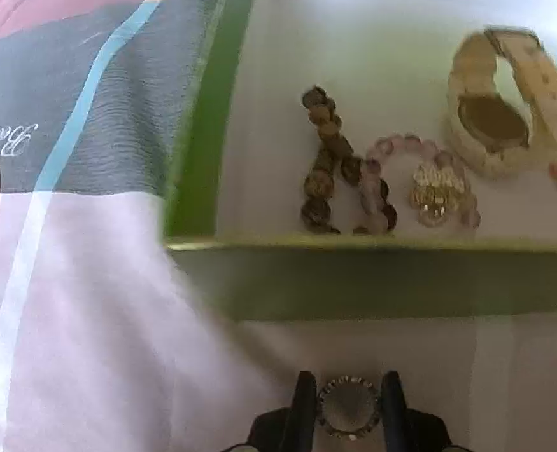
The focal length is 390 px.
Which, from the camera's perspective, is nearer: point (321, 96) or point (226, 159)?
point (226, 159)

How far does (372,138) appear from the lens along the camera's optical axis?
0.547 feet

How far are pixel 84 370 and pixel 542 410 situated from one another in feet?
0.594

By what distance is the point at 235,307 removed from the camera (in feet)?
0.389

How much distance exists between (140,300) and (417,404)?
0.110m

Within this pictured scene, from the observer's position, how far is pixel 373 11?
0.209m

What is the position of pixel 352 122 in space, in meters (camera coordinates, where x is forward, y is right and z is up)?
(0.171, 0.032, 0.048)

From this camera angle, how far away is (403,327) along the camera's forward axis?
0.432 ft

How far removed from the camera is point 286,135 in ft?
0.559

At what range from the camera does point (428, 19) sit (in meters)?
0.205

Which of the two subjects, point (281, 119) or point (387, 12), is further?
point (387, 12)

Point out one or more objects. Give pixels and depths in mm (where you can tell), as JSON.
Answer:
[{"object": "beaded ring", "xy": [350, 415]}, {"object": "green box", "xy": [474, 287], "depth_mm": 94}]

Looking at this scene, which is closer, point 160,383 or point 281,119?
point 160,383

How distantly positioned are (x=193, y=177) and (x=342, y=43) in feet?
0.480

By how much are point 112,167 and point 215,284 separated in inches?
4.22

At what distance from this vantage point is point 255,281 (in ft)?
0.303

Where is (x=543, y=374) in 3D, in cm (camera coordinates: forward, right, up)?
(11.8, 10.2, -5.5)

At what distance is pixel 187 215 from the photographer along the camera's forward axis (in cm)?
8.8
